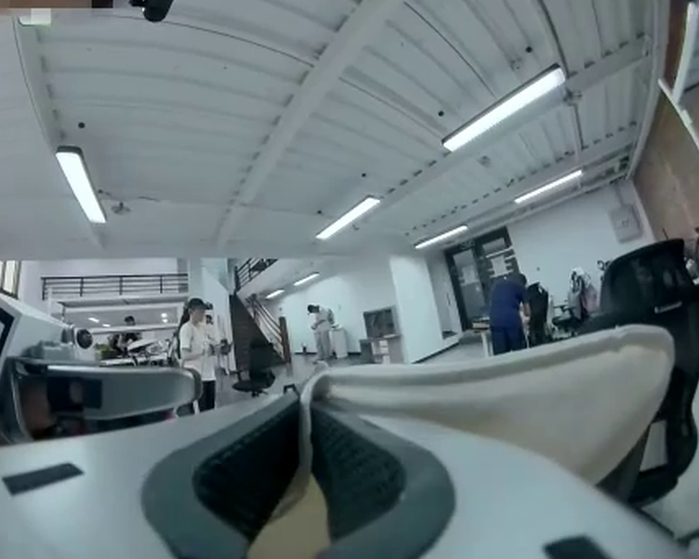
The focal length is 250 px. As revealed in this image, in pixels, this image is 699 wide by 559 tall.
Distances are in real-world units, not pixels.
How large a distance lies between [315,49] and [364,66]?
0.415m

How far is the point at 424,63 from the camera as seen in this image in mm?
1604

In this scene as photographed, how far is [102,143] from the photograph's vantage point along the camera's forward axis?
1.317 m

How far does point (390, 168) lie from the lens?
9.918 feet

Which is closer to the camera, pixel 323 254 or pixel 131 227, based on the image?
pixel 131 227

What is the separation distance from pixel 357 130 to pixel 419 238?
3314 millimetres

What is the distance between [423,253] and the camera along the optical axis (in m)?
5.340

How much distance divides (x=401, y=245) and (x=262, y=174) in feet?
11.221

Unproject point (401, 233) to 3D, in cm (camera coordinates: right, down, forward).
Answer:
(109.8, -94.8, 512.3)

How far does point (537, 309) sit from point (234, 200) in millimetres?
4003

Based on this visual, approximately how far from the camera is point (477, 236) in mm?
5173

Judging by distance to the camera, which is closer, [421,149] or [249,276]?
[421,149]

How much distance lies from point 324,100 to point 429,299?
4329 mm

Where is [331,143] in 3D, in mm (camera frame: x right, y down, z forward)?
(-156, -1401, 2360)

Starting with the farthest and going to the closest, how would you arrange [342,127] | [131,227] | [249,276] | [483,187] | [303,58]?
[249,276]
[483,187]
[131,227]
[342,127]
[303,58]

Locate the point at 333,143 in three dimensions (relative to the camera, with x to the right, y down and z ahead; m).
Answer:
(-0.140, -1.405, 2.367)

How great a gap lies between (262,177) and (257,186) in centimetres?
16.7

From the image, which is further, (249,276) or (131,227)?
(249,276)

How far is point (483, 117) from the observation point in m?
1.786

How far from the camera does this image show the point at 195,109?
1471mm

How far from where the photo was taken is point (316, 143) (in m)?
2.305

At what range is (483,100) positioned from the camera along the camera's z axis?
81.60 inches

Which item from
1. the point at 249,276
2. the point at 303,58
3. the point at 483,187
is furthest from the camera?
the point at 249,276
